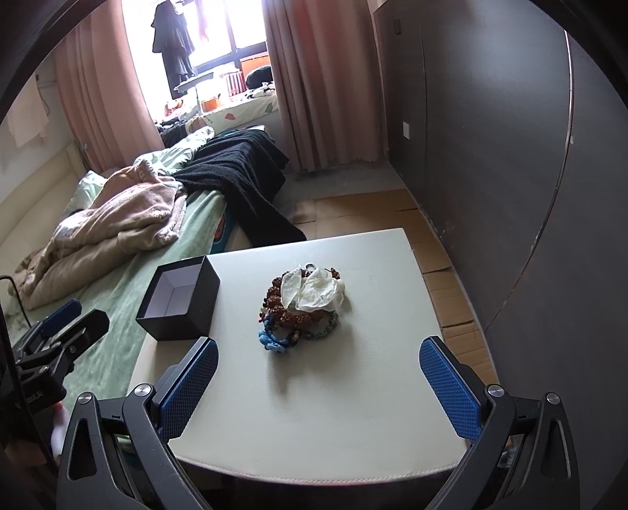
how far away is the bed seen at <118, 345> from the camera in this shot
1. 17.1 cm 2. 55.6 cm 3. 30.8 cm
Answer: 3.
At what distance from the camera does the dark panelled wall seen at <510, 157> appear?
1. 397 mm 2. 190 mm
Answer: 1.
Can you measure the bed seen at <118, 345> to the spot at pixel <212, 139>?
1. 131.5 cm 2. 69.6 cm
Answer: 1.
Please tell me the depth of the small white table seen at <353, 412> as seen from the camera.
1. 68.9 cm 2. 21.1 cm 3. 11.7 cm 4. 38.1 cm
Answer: 2.
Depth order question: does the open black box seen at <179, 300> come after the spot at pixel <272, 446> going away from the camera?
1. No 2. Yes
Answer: 2.
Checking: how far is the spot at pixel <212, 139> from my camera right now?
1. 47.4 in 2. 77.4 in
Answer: 1.
